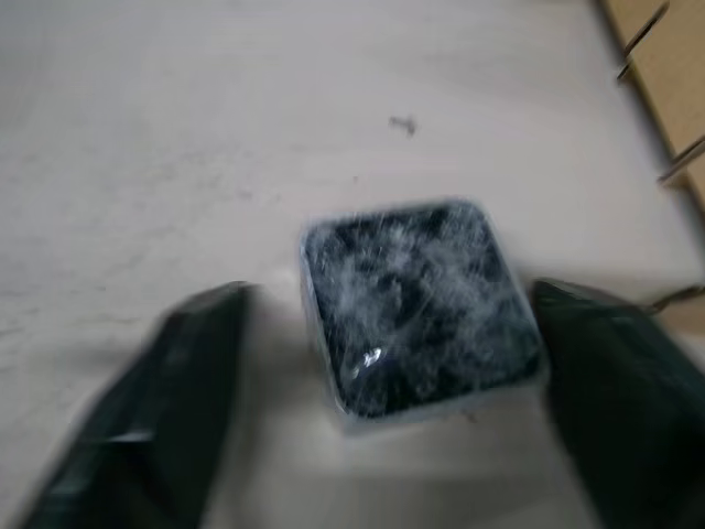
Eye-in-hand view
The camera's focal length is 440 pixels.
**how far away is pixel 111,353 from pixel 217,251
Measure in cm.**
3.3

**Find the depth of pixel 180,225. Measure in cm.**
11.2

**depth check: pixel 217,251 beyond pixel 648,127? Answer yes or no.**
No

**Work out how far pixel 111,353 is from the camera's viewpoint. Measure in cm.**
9.6

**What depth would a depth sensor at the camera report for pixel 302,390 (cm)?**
9.4

